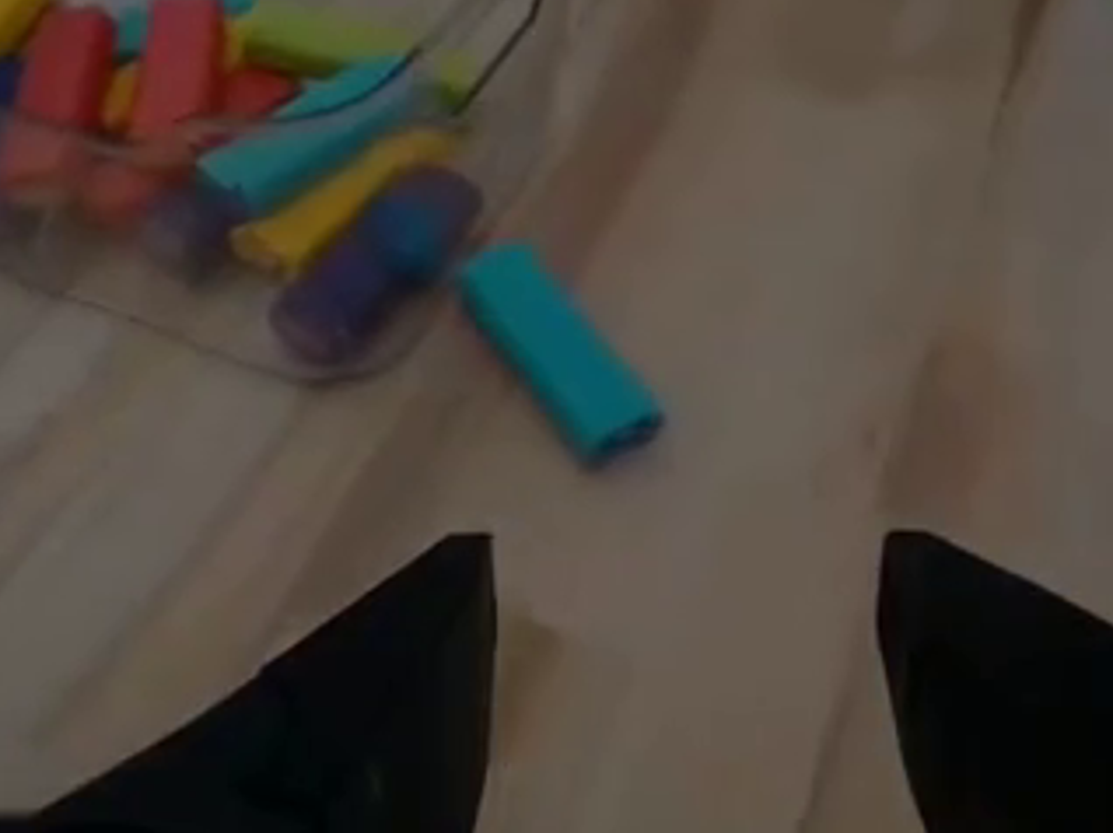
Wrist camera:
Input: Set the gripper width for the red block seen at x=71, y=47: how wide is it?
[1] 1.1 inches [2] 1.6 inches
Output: [1]
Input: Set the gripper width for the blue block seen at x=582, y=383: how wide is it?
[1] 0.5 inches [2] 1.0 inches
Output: [2]
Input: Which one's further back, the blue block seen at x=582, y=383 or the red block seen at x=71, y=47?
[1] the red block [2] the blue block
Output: [1]
